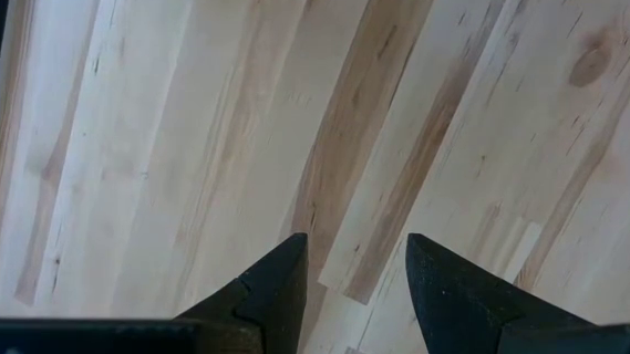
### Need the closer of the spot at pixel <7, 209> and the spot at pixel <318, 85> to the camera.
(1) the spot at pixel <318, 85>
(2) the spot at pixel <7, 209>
(1) the spot at pixel <318, 85>

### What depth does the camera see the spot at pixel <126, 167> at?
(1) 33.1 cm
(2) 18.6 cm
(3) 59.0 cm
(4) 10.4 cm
(1) 33.1 cm

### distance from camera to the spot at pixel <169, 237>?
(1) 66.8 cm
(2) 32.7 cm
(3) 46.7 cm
(2) 32.7 cm

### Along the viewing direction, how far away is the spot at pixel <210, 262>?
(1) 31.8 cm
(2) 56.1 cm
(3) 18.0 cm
(1) 31.8 cm

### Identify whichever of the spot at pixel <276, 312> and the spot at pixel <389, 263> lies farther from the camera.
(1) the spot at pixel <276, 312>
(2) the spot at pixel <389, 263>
(2) the spot at pixel <389, 263>

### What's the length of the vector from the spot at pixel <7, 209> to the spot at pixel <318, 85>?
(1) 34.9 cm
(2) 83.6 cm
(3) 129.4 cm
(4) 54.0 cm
(1) 34.9 cm

